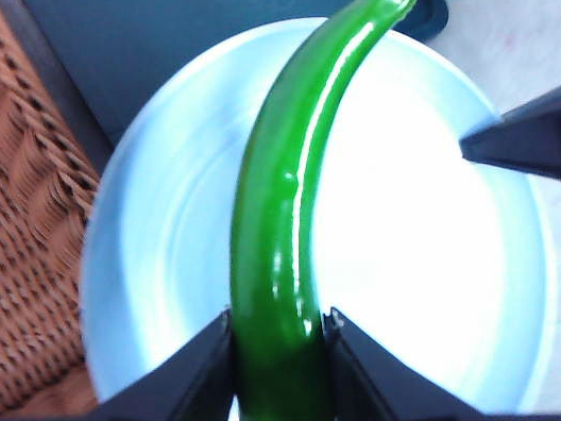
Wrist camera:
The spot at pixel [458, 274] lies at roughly 8.6 inches from the camera.
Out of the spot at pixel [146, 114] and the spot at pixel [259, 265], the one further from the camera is the spot at pixel [146, 114].
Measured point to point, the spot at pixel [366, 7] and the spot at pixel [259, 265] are 2.9 inches apart.
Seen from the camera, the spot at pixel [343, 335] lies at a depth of 3.8 inches.
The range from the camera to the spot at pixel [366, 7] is 5.0 inches.
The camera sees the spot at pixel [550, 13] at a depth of 16.6 inches.
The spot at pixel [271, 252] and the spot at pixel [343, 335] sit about 0.9 inches from each other.
